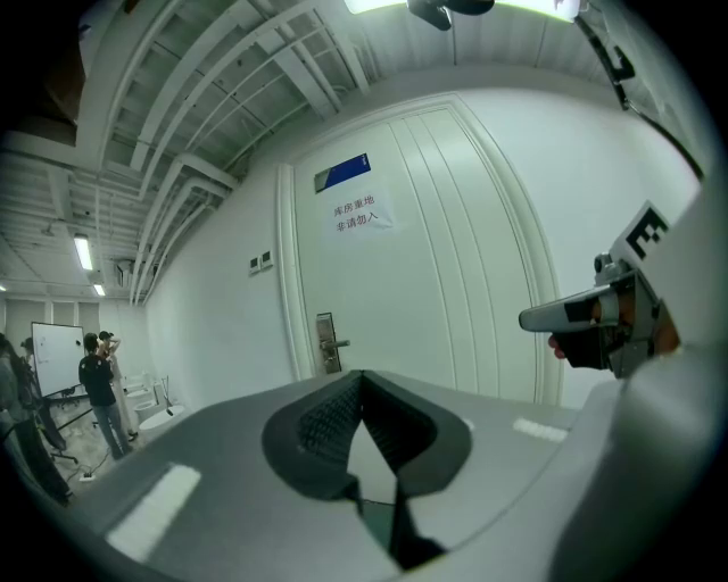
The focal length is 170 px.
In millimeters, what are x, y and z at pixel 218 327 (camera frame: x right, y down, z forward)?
(-1042, 273, 1011)

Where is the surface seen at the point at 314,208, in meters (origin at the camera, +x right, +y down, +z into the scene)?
(-0.231, -0.386, 0.749)

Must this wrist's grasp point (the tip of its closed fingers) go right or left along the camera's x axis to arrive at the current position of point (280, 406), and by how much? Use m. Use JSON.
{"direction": "left", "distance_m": 0.043}

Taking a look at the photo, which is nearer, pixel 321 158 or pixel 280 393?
pixel 280 393

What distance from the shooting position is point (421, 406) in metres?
0.062

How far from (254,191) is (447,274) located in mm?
1251

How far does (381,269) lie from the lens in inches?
24.83

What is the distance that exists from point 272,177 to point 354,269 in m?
0.847

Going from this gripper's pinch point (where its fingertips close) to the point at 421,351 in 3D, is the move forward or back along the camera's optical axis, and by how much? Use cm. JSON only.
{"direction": "forward", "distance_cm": 45.8}

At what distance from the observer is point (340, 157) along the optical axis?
0.717 meters

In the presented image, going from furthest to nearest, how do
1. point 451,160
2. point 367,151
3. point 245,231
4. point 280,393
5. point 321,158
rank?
point 245,231, point 321,158, point 367,151, point 451,160, point 280,393

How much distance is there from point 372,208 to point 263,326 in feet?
2.608

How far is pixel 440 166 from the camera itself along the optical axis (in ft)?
1.842

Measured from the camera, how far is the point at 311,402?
0.064 metres

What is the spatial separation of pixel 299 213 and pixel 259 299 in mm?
503

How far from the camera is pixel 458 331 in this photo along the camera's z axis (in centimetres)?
52.9

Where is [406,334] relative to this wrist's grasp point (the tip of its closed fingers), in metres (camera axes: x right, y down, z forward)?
(0.145, 0.105, 0.479)

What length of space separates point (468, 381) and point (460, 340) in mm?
155

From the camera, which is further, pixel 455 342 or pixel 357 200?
pixel 357 200

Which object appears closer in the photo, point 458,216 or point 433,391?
point 433,391

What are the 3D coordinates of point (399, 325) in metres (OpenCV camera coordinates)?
(0.129, 0.127, 0.599)

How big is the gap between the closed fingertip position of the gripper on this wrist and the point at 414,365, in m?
0.541

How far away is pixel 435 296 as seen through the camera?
1.844ft

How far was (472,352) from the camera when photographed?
508mm

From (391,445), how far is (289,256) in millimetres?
826

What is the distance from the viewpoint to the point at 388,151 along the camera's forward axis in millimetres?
638

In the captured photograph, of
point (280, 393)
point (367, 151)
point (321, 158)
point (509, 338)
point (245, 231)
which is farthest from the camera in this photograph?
point (245, 231)
